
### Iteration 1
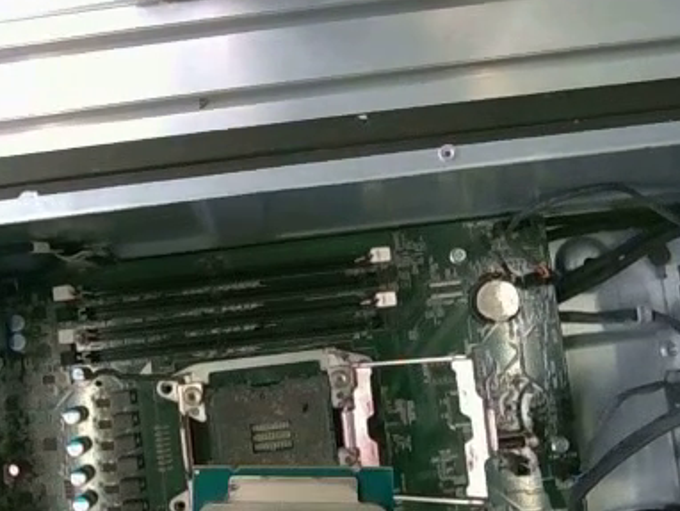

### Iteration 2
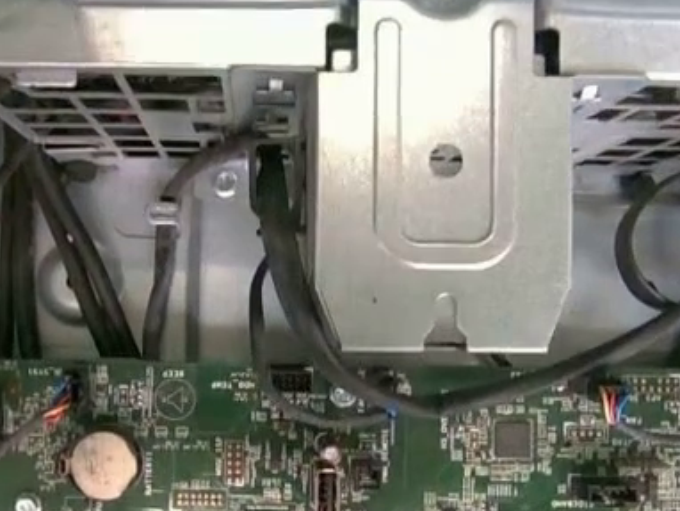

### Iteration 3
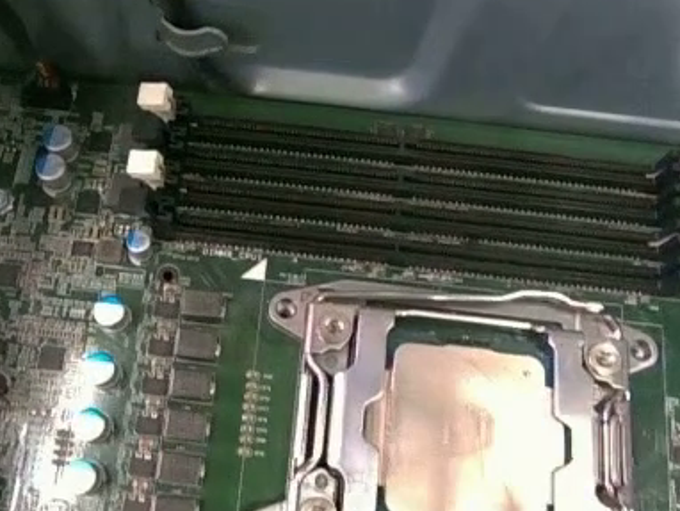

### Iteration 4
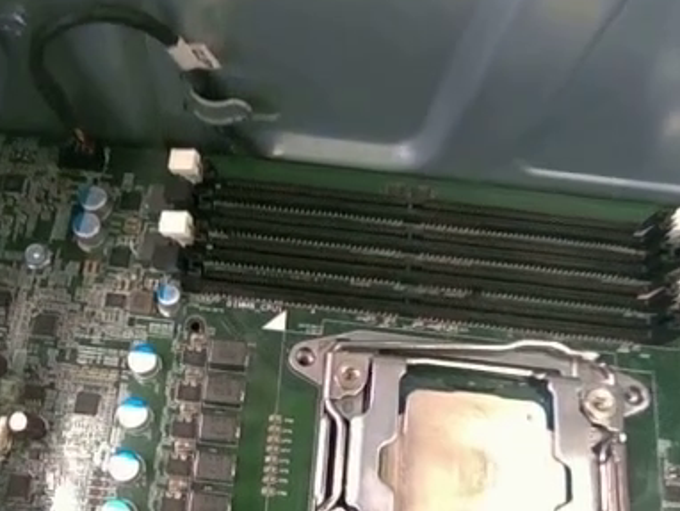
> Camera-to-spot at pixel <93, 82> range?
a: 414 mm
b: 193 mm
b
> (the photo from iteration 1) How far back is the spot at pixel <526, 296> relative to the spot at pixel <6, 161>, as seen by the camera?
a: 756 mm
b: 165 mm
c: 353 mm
b
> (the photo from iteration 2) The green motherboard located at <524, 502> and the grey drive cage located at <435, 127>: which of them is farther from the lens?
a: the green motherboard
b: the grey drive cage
a
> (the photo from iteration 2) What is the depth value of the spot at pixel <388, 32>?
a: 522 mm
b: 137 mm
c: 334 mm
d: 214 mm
b
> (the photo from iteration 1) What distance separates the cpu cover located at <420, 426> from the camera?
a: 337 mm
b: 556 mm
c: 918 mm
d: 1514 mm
a
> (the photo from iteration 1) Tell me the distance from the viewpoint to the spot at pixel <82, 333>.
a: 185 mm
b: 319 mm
b
